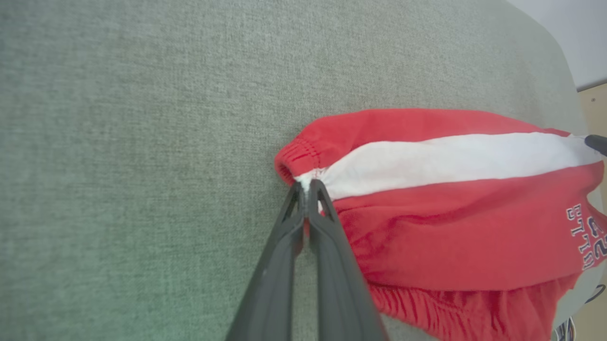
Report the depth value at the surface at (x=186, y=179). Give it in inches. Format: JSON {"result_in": 3.8}
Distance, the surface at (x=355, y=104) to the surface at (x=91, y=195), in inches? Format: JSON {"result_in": 5.4}
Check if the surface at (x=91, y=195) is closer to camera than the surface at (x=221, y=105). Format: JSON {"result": true}
